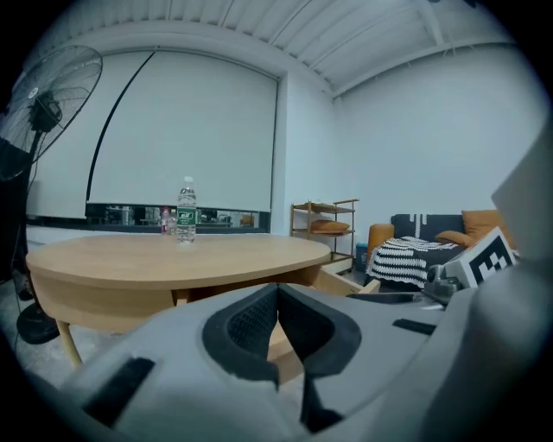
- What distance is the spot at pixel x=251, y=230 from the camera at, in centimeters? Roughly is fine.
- Roughly 140 centimeters.
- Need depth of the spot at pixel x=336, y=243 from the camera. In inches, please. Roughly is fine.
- Roughly 61 inches.
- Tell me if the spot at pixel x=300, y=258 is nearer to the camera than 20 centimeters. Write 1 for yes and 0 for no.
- 0
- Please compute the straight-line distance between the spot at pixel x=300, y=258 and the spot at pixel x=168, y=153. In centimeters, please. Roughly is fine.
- Roughly 129 centimeters.
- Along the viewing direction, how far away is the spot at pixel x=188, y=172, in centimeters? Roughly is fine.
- Roughly 95 centimeters.
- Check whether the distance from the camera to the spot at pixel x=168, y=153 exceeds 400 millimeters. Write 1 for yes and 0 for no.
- 1
